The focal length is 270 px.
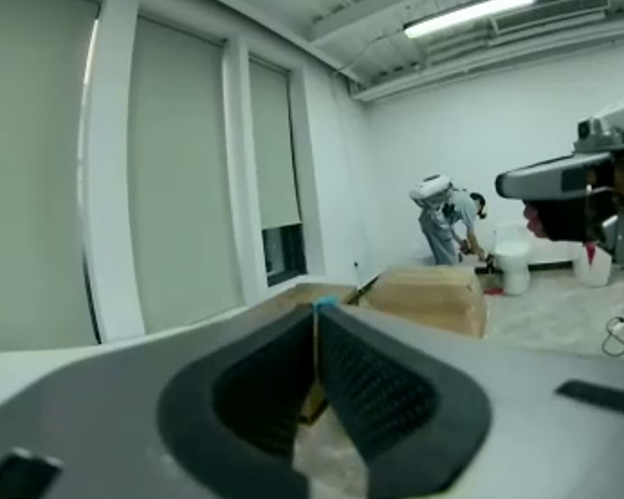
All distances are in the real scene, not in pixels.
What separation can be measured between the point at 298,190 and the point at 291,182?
4.49 inches

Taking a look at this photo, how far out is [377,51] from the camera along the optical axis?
2.50 metres

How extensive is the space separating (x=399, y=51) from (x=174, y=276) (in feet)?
10.59

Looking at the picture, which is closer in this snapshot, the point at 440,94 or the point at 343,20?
the point at 343,20

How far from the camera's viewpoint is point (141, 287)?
4.809 feet

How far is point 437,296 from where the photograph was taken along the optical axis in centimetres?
132.4

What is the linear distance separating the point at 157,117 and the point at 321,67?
6.352 feet

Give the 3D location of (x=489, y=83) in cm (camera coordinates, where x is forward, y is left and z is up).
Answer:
(240.4, -210.3, 181.1)

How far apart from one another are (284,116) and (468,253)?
2.20m

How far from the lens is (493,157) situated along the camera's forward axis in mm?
2623

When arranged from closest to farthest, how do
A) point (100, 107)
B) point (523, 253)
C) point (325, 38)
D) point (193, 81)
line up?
point (100, 107) → point (193, 81) → point (325, 38) → point (523, 253)

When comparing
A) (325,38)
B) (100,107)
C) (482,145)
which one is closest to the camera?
(100,107)

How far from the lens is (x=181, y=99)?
5.032 feet

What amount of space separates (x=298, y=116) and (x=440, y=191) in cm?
150.4

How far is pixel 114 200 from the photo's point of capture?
118.6cm

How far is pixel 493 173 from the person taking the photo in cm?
266.9

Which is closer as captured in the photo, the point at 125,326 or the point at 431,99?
the point at 125,326

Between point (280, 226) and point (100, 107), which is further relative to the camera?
point (280, 226)

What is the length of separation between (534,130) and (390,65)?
1.94 m

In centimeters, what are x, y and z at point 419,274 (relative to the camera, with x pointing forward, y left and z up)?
(153.0, -60.6, -16.0)

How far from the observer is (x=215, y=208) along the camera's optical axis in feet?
6.06

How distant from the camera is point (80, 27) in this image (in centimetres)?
91.1

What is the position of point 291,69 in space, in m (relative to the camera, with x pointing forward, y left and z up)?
(2.281, 0.219, 1.759)
